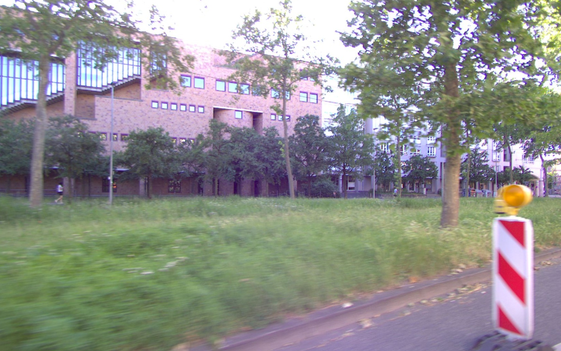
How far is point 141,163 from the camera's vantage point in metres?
26.1

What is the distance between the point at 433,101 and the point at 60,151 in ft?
77.4

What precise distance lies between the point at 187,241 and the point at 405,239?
12.0 feet

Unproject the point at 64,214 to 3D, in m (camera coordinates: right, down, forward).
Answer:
(-7.74, 1.35, 11.96)

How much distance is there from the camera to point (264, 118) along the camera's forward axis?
50.4 meters

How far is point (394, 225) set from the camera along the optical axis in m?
7.76

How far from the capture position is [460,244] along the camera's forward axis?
6.57 metres

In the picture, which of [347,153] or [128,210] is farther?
[347,153]

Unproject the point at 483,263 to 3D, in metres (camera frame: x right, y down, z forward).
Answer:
(3.53, 1.47, 5.89)

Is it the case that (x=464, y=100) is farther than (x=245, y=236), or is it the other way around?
(x=464, y=100)

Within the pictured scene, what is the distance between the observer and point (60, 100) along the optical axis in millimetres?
42785

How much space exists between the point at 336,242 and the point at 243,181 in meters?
44.4

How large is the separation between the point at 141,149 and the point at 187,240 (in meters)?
22.0

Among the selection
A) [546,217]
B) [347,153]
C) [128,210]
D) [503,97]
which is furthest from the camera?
[347,153]

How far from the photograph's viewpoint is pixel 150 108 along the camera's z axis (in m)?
43.8

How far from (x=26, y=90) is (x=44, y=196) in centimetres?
3916

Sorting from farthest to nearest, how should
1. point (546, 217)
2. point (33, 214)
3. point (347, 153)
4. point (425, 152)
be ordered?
1. point (425, 152)
2. point (347, 153)
3. point (33, 214)
4. point (546, 217)

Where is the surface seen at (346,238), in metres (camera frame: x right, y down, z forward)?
(1.03, 0.95, 5.25)

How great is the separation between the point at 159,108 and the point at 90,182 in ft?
42.4

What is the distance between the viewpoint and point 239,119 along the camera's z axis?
160 ft

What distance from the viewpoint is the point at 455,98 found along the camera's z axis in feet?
21.0

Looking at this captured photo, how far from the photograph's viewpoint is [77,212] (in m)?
12.3

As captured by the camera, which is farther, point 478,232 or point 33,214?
point 33,214
